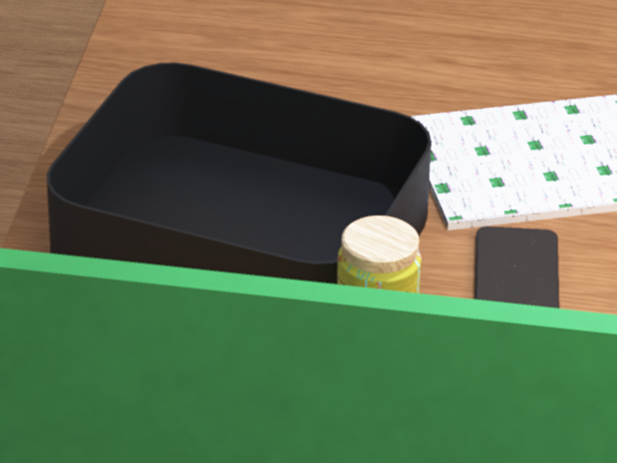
Operator: Work out how far the phone at (517, 266) is from the camera's viewpoint. Give it in metres. Roughly is fine. Format: JSON
Robot: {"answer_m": 2.2}
Operator: Give me the range from the camera to the bin at (232, 175). Give it in metres. Roughly is fine. Format: JSON
Robot: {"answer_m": 2.4}
Operator: What's the camera's distance to pixel (247, 97)? Give it in metres. Roughly is fine. Format: JSON
Robot: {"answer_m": 2.4}
Operator: Camera-to-pixel (72, 154) range? Give it in metres. Roughly is fine. Format: JSON
Robot: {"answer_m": 2.3}
Operator: The phone at (517, 266) and the bin at (232, 175): distance? Give it in metres. Roughly is fine. Format: JSON
Robot: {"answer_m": 0.3}
Operator: Compute the norm of the vector from pixel (45, 123) to pixel (247, 97). Give it in metres. Roughly is fine. Format: JSON
Robot: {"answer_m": 1.4}
